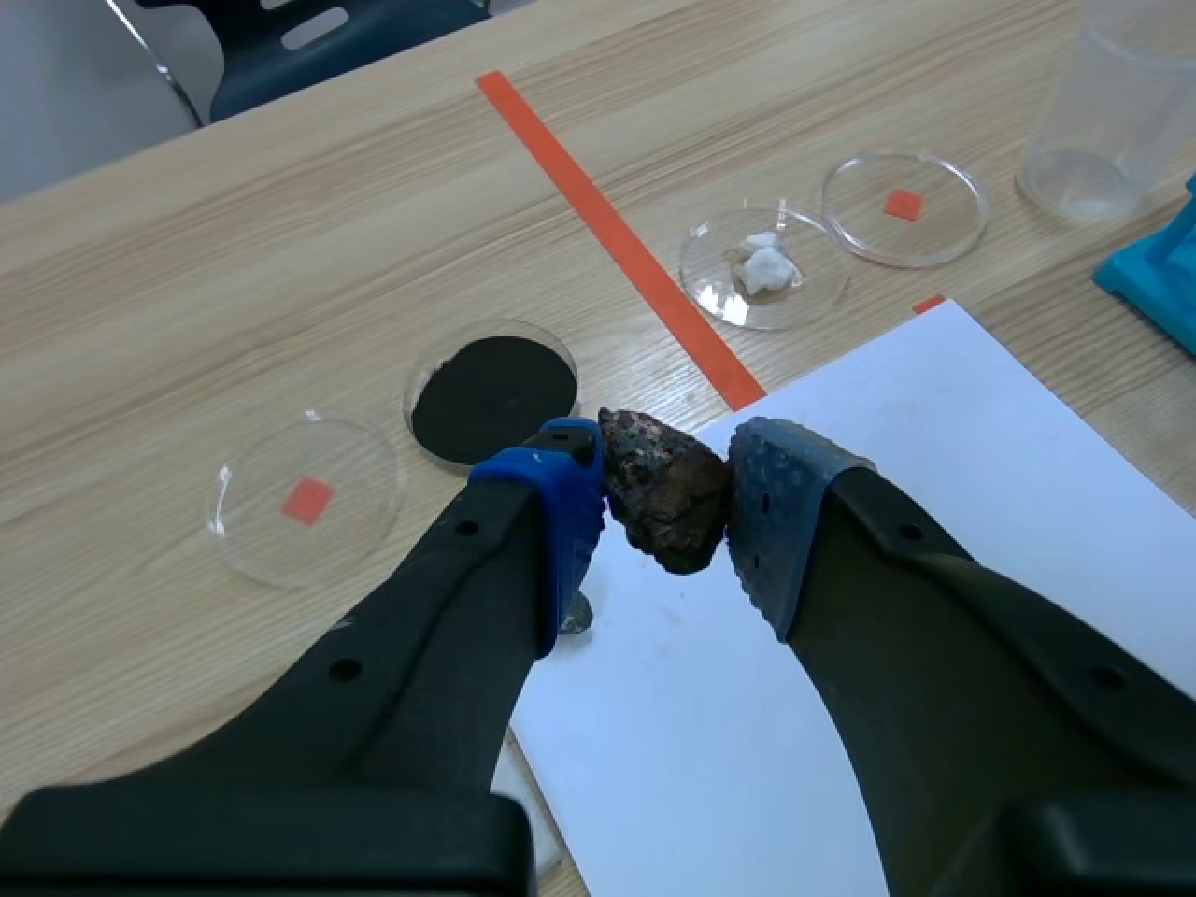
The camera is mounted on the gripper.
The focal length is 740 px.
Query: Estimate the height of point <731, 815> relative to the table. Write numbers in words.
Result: Zero millimetres.
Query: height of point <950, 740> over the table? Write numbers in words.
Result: Two hundred eighteen millimetres.
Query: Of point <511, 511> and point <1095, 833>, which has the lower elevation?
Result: Point <511, 511>.
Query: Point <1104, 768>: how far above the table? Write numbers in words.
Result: Two hundred thirty-seven millimetres.
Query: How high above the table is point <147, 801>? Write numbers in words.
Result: Two hundred fifty-four millimetres.
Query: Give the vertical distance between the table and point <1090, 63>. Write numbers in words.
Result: Seventy-four millimetres.
